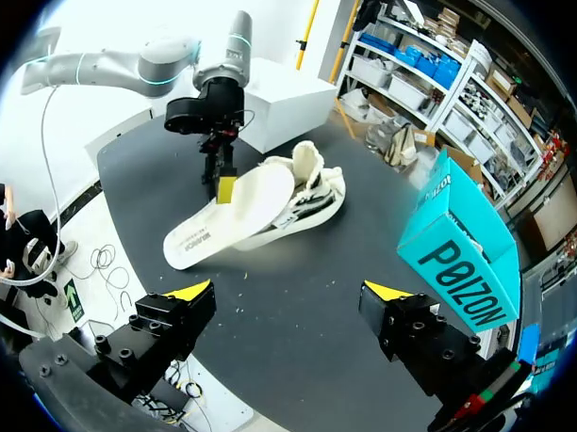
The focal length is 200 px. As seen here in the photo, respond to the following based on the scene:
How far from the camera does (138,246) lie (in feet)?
0.94

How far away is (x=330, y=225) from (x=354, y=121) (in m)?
2.08

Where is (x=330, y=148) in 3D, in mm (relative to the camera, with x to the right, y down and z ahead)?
(120, -196, 541)

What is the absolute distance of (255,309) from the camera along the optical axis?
0.28 meters

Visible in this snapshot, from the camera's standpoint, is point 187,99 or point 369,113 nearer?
point 187,99

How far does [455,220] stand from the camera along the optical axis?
0.47 m

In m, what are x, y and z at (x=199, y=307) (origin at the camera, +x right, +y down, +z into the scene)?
(-0.044, 0.046, 0.085)

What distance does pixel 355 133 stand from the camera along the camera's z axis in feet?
6.42

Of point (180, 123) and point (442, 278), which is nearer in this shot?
point (180, 123)

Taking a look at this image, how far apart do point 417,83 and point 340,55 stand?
0.86m

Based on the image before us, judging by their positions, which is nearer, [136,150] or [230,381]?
[230,381]

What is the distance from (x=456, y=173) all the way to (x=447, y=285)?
1.048ft

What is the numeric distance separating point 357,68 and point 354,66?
0.186ft

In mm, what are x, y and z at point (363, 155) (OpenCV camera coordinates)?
(229, -185, 559)

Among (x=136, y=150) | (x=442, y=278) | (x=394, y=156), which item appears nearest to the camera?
(x=442, y=278)

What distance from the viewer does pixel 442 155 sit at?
1309 millimetres

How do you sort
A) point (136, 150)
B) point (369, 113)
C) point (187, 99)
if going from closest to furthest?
1. point (187, 99)
2. point (136, 150)
3. point (369, 113)

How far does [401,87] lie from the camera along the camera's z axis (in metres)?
1.46

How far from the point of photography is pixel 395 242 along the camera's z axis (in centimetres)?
40.0

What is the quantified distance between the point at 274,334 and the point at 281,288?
0.252ft

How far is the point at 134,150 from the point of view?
0.40m

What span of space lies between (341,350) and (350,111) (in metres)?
2.52

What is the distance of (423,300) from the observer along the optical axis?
0.07 metres
